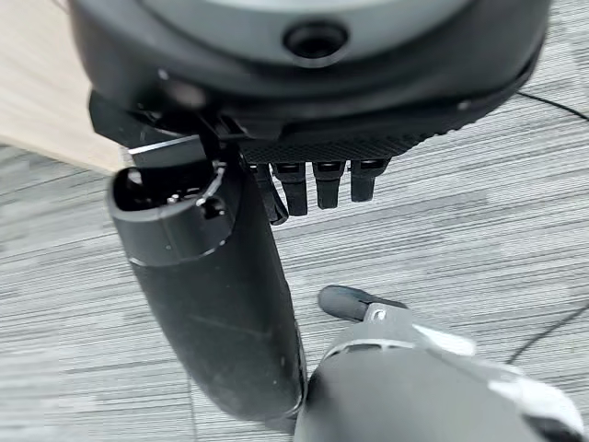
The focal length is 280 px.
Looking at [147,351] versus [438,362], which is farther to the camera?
[147,351]

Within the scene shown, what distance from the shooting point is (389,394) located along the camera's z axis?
0.10 meters

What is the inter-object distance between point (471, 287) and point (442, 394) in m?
0.56

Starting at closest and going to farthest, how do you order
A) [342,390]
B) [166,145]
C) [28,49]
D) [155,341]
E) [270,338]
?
[166,145], [270,338], [342,390], [28,49], [155,341]

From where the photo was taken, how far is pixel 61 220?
77.2 cm

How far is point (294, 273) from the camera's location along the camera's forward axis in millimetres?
636

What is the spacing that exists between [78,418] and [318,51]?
1041 millimetres

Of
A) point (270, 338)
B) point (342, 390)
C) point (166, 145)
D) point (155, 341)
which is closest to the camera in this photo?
point (166, 145)

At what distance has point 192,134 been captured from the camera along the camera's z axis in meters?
0.05

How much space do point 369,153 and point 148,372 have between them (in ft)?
2.70

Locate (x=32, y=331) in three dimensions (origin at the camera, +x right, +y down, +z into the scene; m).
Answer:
(-0.728, 0.286, 0.780)

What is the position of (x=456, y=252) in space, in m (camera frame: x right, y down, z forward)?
(0.335, 0.046, 0.572)

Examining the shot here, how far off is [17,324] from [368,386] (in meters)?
1.08

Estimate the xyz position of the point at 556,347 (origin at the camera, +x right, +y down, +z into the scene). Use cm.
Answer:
(50.7, 22.6, 52.9)

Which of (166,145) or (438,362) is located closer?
(166,145)

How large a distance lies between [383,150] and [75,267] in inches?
36.29

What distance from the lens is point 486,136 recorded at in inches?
22.63

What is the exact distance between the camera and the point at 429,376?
10.7 cm

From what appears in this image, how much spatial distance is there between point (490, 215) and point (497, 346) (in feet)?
0.86

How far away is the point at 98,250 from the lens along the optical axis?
742mm

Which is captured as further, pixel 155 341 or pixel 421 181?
pixel 155 341

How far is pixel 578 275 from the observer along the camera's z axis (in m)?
0.53

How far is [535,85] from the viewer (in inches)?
22.18
